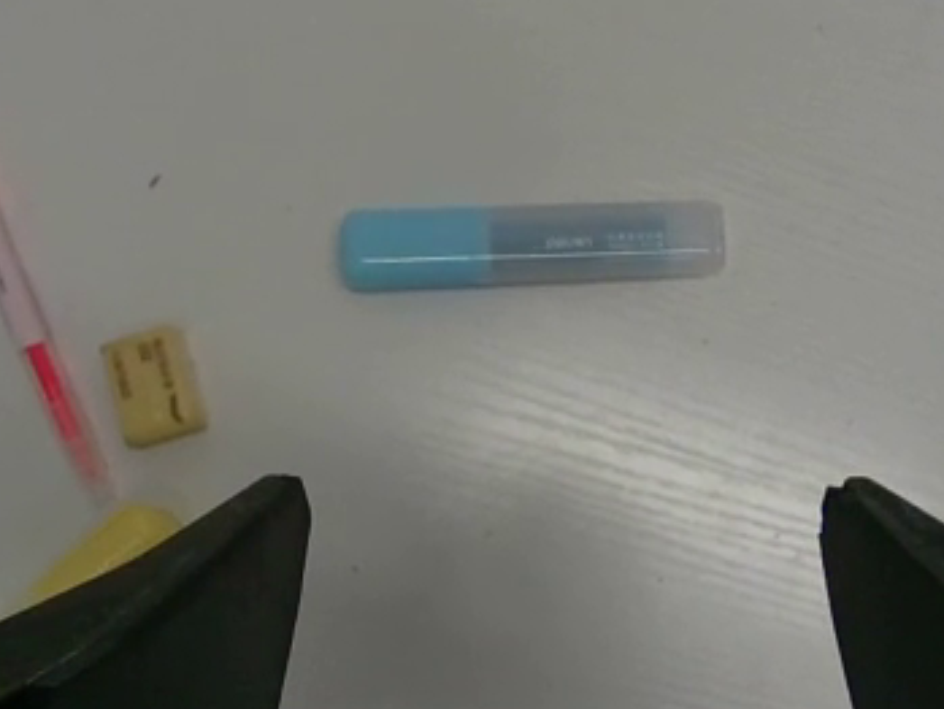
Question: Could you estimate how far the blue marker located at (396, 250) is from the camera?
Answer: 31.8 cm or so.

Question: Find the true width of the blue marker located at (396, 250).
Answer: 2.3 cm, roughly.

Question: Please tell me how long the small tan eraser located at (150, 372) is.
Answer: It's 3.3 cm long.

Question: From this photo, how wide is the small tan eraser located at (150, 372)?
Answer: Probably around 2.4 cm.

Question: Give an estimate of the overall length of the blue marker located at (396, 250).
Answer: That's around 11.8 cm.

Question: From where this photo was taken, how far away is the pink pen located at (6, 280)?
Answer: Depth: 32.8 cm.

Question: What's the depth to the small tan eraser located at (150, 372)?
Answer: 31.5 cm.

